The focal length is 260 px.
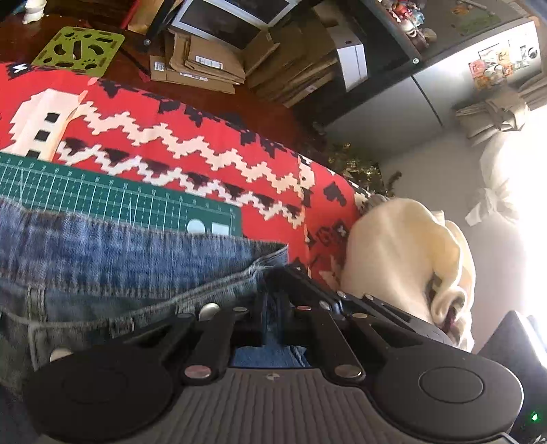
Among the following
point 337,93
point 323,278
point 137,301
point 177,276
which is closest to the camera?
point 137,301

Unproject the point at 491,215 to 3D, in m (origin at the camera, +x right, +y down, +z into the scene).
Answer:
(1.112, -0.117, 0.938)

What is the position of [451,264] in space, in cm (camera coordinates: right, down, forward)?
(19.0, 2.8, 22.3)

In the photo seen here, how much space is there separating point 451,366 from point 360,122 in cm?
136.6

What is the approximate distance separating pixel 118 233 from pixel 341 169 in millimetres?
1195

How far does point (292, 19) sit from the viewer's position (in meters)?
0.918

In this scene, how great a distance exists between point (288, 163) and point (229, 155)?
0.073 meters

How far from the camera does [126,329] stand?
0.111m

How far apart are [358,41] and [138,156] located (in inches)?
43.38

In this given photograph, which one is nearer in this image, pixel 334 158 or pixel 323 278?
pixel 323 278

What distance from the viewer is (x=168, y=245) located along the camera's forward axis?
14.8cm

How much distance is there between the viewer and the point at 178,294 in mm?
139

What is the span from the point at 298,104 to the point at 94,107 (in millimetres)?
1274

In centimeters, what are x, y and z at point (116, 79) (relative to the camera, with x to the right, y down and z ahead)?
(-54.9, -55.6, 63.2)

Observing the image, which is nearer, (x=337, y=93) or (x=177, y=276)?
(x=177, y=276)

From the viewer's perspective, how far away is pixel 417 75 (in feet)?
2.774

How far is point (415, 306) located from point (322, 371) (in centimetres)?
19.2

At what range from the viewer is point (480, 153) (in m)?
0.979

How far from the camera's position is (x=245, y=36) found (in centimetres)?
100.5

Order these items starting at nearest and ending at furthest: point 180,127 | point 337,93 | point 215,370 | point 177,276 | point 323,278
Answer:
point 215,370, point 177,276, point 180,127, point 323,278, point 337,93

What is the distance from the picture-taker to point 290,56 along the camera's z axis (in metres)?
0.938

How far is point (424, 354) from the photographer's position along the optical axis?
0.062 metres
